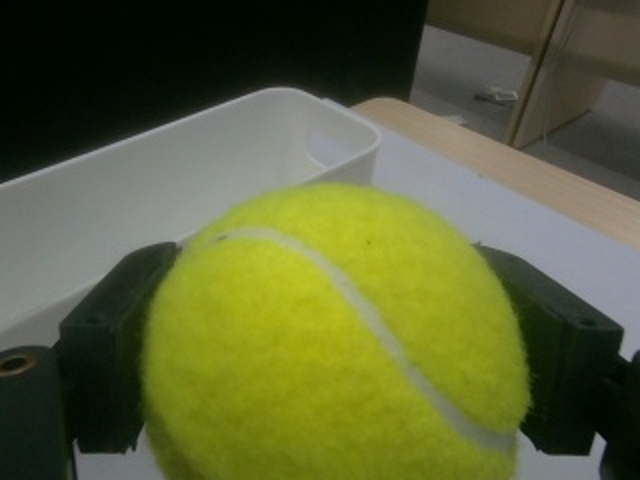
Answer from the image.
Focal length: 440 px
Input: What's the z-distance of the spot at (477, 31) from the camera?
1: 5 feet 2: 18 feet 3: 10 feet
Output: 1
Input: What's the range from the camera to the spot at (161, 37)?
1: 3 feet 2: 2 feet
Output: 1
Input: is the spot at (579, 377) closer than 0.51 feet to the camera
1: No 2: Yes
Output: 2
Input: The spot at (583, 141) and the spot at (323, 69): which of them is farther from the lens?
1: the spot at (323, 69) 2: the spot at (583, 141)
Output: 2
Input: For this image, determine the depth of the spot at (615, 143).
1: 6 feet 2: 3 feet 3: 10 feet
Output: 1
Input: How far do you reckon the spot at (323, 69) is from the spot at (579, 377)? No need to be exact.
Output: 5 feet.
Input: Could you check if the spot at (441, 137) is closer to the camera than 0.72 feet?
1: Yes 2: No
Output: 2
